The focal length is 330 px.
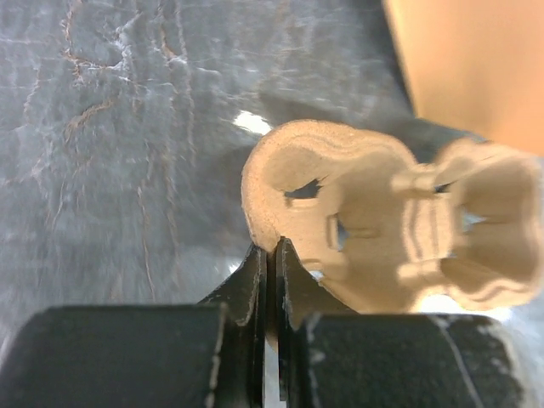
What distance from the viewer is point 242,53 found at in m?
0.19

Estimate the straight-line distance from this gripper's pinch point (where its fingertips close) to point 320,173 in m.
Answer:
0.05

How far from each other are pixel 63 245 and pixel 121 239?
0.03 metres

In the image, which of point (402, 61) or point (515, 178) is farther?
point (402, 61)

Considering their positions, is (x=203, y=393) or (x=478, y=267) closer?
(x=203, y=393)

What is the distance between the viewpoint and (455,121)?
0.680 feet

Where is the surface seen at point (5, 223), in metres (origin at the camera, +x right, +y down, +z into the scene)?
(-0.139, 0.009, 0.169)

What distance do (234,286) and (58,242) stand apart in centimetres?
13.4

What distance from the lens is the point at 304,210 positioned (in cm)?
19.1

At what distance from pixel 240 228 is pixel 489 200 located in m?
0.14

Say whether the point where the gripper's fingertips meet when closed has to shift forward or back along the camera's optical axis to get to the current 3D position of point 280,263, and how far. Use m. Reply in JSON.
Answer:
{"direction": "back", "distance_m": 0.035}

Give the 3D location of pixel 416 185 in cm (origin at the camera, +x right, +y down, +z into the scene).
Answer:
(7.2, -1.0, 17.2)

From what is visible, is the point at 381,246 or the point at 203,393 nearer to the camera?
the point at 203,393

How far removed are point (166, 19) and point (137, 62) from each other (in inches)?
1.13

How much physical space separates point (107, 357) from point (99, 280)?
177mm

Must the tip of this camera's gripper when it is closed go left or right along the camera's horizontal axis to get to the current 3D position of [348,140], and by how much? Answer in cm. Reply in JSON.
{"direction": "right", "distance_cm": 3.4}

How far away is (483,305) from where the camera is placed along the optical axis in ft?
0.55

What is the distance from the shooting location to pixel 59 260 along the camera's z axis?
7.00 inches

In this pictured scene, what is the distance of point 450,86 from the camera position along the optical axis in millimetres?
193

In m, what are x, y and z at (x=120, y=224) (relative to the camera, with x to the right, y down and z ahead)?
(-0.087, 0.011, 0.185)

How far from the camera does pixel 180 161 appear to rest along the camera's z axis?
19.0cm

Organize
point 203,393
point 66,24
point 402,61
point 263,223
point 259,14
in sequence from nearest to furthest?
point 203,393 < point 263,223 < point 66,24 < point 259,14 < point 402,61

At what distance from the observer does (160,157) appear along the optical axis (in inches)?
7.37

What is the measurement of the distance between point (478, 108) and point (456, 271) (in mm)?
93

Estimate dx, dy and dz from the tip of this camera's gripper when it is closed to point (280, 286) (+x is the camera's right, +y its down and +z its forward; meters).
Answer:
(0.003, 0.005, -0.055)

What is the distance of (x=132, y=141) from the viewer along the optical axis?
0.597ft

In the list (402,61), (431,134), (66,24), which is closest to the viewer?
(66,24)
